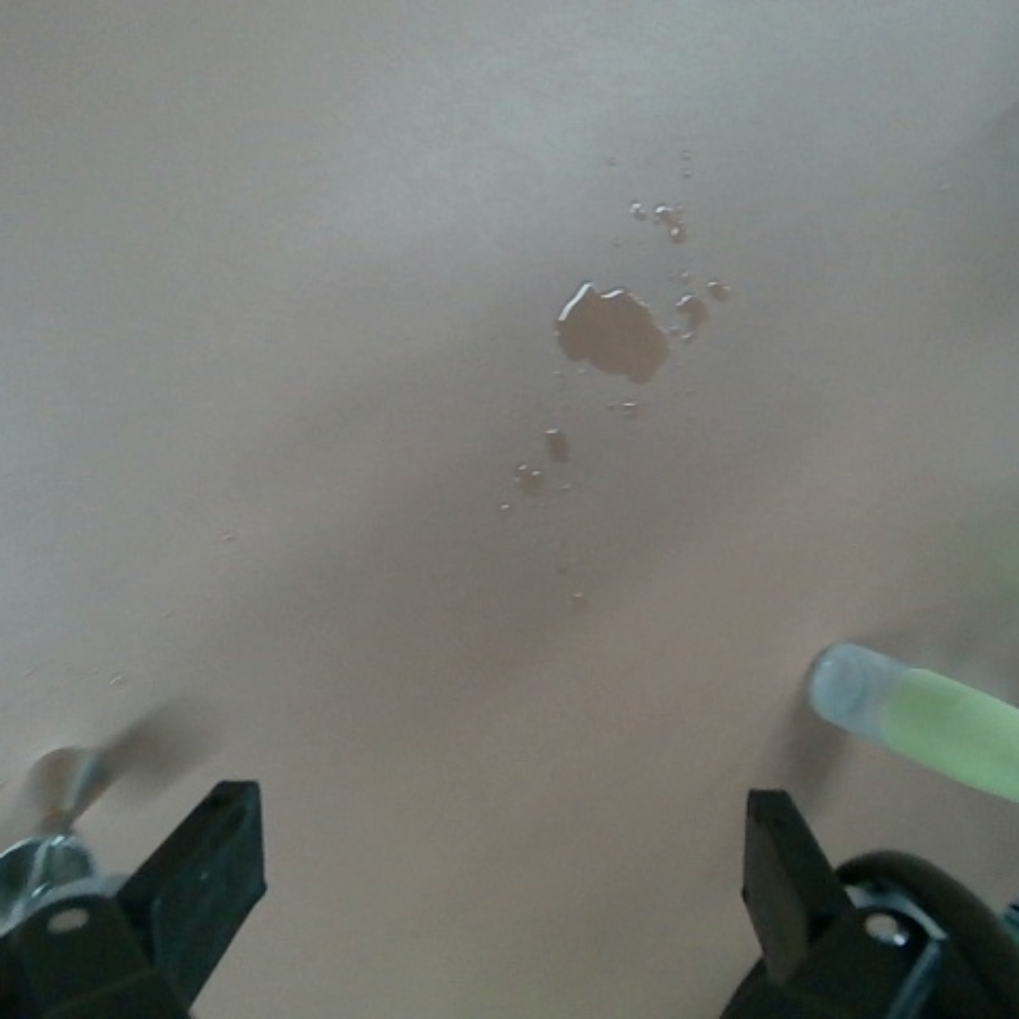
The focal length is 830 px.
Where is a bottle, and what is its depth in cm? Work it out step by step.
Pixel: (947, 727)
Edges: (948, 776), (983, 694)
Size in pixels = √((983 − 948)² + (776 − 694)²) = 89 px
Real size ≈ 6.5 cm
Depth = focal length × real size ÷ size in pixels = 830 × 6.5 ÷ 89 = 60.6 cm
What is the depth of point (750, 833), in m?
0.151
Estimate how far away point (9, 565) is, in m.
0.452
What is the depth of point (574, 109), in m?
0.556
